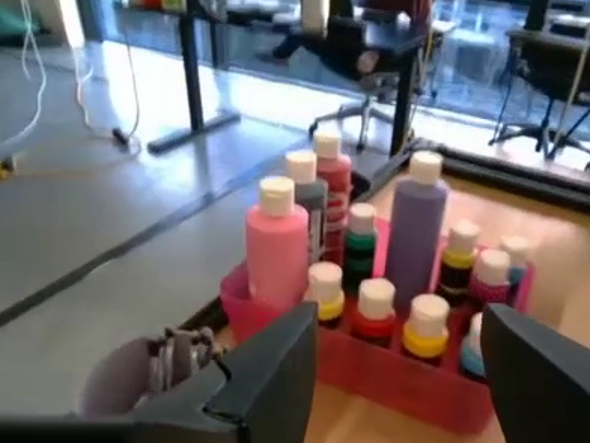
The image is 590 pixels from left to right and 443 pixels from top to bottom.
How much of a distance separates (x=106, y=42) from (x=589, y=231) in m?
4.841

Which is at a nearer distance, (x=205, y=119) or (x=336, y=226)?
(x=336, y=226)

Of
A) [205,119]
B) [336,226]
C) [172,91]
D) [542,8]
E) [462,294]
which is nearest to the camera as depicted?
[462,294]

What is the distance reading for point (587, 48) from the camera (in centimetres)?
101.0

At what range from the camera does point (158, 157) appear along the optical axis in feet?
9.354

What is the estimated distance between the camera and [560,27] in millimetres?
1125

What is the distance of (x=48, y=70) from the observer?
422.6 cm

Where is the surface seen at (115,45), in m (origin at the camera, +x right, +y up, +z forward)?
(-1.703, 1.679, 4.956)

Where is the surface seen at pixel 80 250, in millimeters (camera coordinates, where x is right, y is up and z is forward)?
(-848, -120, 2054)

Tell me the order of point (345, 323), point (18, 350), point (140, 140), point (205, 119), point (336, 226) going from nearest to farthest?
1. point (345, 323)
2. point (336, 226)
3. point (18, 350)
4. point (140, 140)
5. point (205, 119)

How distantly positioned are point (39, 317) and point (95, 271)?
27.0 centimetres

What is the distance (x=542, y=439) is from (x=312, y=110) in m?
3.636

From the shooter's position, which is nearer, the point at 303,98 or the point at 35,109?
the point at 35,109

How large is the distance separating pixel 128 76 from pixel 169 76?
1.022ft

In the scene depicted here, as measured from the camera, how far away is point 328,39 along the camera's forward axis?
6.869ft

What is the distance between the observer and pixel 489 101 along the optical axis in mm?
3175

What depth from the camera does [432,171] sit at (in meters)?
0.426

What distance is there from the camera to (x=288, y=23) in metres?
2.144

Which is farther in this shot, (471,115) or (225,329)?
(471,115)

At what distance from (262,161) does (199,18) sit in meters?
0.804

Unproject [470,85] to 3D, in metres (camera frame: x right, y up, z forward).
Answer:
(1.187, 0.921, 3.200)

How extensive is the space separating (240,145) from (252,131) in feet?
0.777

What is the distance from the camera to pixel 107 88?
152.12 inches
